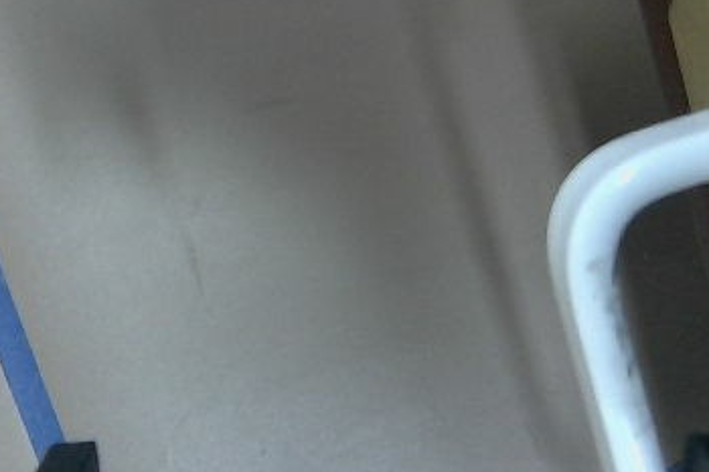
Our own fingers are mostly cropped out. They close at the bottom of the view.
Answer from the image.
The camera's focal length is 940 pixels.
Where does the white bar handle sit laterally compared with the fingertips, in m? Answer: right: 0.040 m
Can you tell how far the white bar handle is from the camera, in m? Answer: approx. 0.148 m
